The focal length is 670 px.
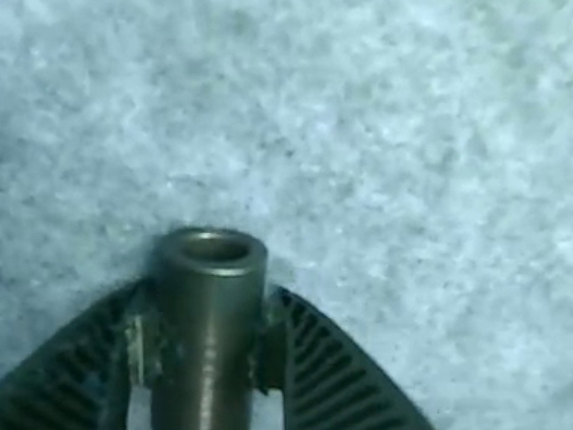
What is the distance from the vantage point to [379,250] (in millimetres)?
122

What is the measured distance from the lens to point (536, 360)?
0.13 metres

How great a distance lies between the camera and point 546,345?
0.433ft

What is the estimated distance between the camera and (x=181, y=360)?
10.8cm

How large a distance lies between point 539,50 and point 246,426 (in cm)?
8.0

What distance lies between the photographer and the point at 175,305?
0.11 metres

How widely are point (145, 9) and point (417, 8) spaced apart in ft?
0.14

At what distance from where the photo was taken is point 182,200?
4.52 inches

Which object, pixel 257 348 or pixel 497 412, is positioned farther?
pixel 497 412

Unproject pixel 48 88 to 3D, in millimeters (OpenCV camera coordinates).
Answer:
(-38, -20, 106)

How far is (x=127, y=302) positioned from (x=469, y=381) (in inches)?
2.62

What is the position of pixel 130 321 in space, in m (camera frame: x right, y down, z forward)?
(-0.025, 0.017, 0.106)

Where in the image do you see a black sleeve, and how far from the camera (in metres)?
(209,338), 0.106 metres

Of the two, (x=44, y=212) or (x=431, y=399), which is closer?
(x=44, y=212)

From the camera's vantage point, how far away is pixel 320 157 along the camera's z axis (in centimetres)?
11.5

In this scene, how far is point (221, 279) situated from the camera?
10.3 centimetres
